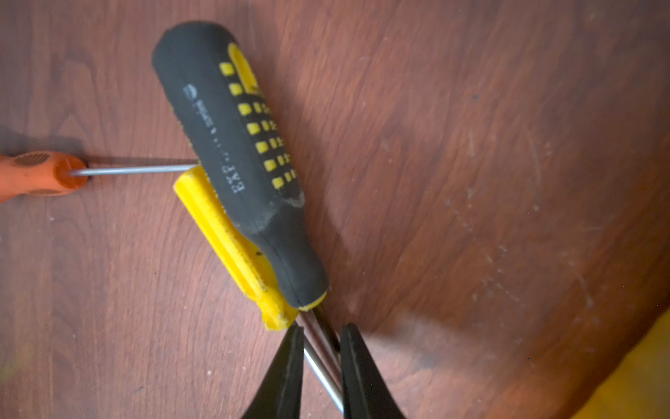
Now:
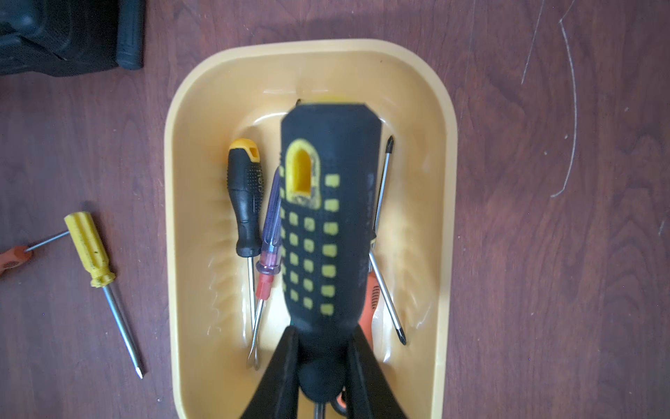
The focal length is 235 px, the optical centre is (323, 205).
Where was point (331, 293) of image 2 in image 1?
moved
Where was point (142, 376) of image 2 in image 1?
out of view
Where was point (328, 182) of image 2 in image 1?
moved
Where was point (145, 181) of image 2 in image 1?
[440, 134]
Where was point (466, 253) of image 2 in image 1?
out of view
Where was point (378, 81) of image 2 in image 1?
out of view
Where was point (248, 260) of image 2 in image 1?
out of view
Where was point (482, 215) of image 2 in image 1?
out of view
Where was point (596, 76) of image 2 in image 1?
out of view
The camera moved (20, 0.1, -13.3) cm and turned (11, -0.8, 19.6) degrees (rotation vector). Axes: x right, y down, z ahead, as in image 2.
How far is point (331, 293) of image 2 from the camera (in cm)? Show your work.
In image 1: it moved, so can't triangulate
Estimated depth ≈ 6.9 cm
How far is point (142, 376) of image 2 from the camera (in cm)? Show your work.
In image 1: out of view, so can't triangulate
Estimated depth ≈ 23.6 cm
